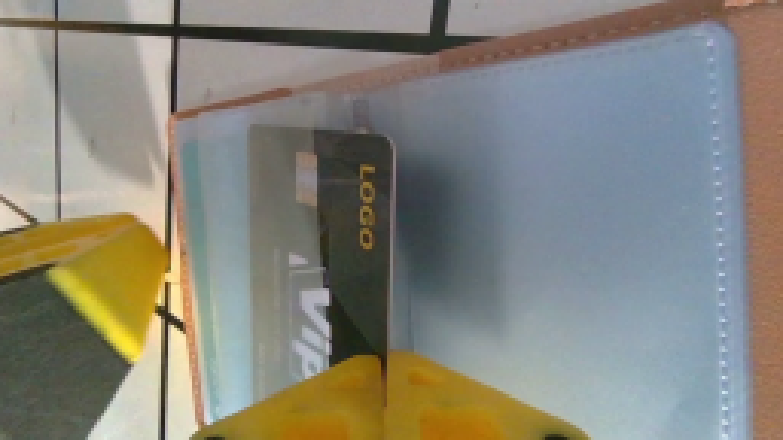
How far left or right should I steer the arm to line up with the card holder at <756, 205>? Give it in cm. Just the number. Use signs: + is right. 5.2
